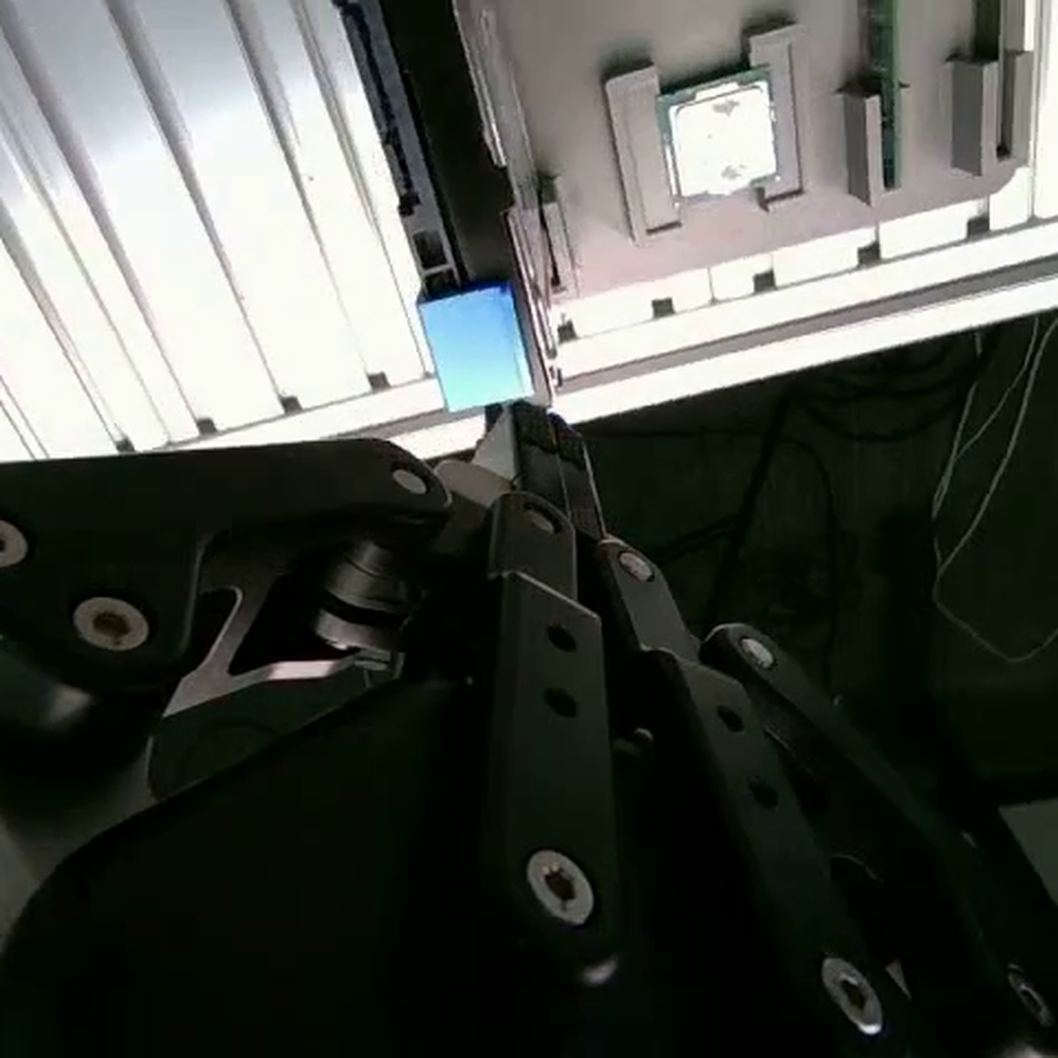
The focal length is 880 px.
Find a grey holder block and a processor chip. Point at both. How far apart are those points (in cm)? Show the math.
Grey holder block: at (633, 93), depth ≈ 28.9 cm
Processor chip: at (721, 144), depth ≈ 29.5 cm
Gap across the image ≈ 3.4 cm
Depth gap = 29.5 − 28.9 = 0.6 cm
Distance = √(gap across the image² + depth gap²) = √(3.4² + 0.6²) = 3.5 cm
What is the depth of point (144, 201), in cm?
33.0
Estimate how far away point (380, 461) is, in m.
0.116
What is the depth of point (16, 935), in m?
0.056
